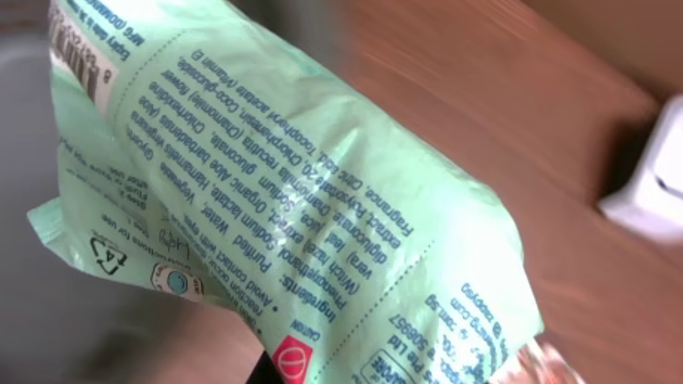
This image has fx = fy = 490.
lens-to-pixel (119, 88) distance (m) = 0.074
lens-to-pixel (350, 161) distance (m) = 0.063
est. distance pixel (119, 88) to pixel (639, 0) (m) = 0.559
